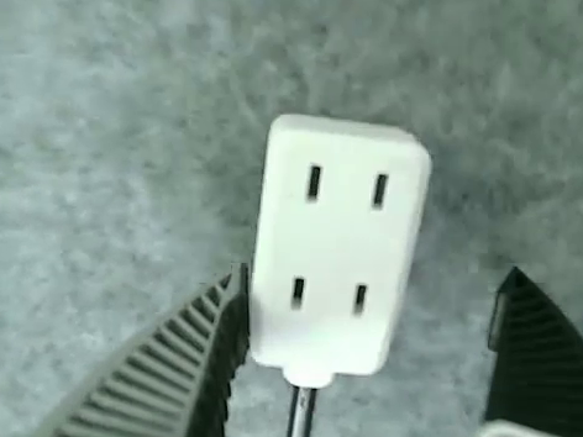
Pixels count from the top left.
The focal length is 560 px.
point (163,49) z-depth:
11.4 centimeters
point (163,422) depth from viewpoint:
8.3 centimeters
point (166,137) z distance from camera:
12.0 centimeters
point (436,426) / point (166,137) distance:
9.4 centimeters
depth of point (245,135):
11.9 centimeters
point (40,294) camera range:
13.3 centimeters
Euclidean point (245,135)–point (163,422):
6.0 centimeters
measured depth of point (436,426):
13.8 centimeters
